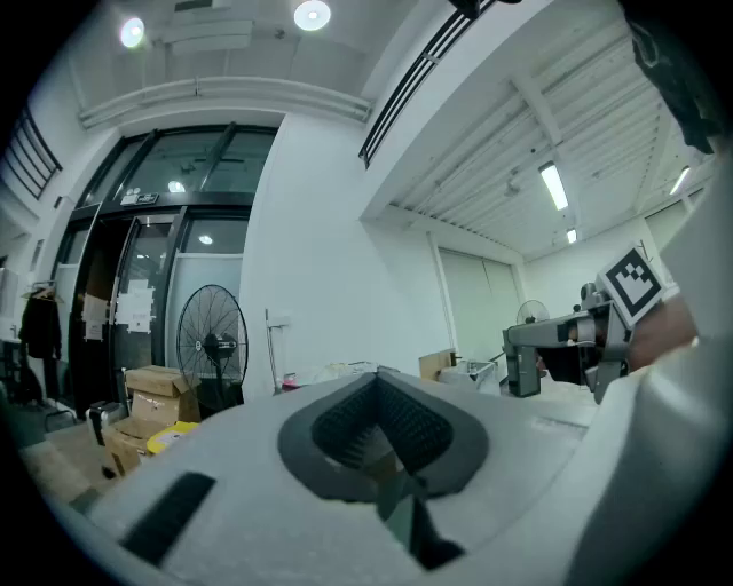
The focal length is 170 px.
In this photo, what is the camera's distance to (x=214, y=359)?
83.8 cm

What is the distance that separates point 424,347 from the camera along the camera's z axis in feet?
6.169

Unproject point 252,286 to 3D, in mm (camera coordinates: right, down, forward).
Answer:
(-973, -33, 1277)

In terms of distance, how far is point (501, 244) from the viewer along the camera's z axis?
11.501 ft

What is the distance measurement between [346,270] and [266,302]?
79.4 centimetres

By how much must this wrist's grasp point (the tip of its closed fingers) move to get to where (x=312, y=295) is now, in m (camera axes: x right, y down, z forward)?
(-0.519, -0.007, 1.378)

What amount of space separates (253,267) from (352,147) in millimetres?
2379

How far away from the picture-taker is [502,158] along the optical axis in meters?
1.324

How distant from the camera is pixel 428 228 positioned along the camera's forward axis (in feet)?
7.844

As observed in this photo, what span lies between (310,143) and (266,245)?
174.6cm

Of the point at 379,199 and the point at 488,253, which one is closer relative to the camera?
the point at 379,199

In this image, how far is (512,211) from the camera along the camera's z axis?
225.4 cm

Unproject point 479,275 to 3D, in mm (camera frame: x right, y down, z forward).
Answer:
(2205, -311, 3154)

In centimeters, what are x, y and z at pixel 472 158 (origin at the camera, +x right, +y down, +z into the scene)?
(106.9, -138.2, 138.9)

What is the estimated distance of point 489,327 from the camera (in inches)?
114.06

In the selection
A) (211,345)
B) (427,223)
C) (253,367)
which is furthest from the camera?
(427,223)

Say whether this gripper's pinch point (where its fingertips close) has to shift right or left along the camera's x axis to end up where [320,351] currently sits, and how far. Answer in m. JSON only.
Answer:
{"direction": "left", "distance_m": 0.430}

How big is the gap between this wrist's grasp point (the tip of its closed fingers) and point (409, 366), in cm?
184.1

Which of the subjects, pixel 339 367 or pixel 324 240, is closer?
pixel 339 367

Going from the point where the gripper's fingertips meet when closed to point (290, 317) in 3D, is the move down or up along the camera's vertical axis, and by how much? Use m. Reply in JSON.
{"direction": "down", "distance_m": 0.172}

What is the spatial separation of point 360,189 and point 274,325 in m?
1.719

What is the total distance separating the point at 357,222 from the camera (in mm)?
1914

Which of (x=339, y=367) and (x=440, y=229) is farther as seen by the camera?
(x=440, y=229)

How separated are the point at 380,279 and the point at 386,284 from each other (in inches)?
3.23

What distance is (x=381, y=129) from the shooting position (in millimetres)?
1738

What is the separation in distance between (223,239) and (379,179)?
1.785 m

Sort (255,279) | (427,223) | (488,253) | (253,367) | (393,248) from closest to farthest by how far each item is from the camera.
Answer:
(253,367) < (255,279) < (393,248) < (427,223) < (488,253)
